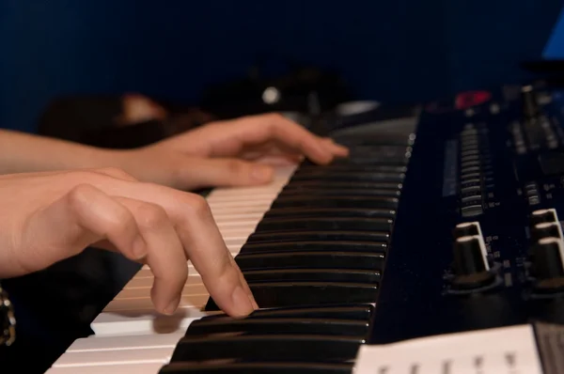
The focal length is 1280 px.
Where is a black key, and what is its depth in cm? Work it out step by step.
Position in the image: (269, 348)
Opposite edges: (175, 350), (363, 342)
Size in pixels = sqrt((363 - 175)^2 + (350 - 342)^2) = 188 px
Actual size ≈ 8.5 cm
Distance from the camera = focal length * actual size / size in pixels = 1280 * 8.5 / 188 = 57.9 cm
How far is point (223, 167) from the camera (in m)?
0.860
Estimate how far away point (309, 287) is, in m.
0.632
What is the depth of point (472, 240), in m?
0.592
